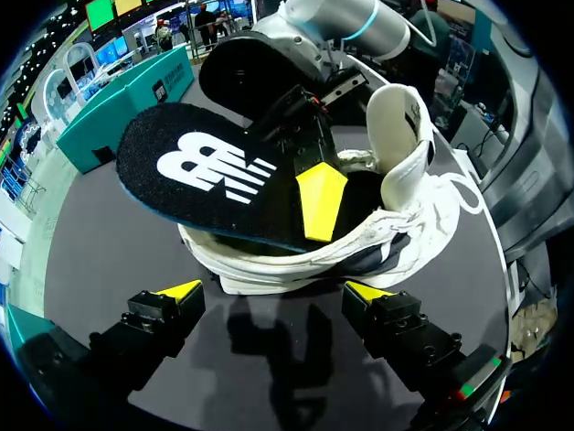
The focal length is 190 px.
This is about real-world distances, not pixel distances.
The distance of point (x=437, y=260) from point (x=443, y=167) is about 20 centimetres.
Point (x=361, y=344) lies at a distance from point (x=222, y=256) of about 16 centimetres.
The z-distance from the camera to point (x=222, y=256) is 11 centimetres.
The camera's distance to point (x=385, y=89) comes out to 8 centimetres.
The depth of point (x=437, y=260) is 19 centimetres.
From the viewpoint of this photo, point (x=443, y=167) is 27 centimetres away.
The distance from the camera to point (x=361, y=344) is 15 centimetres.
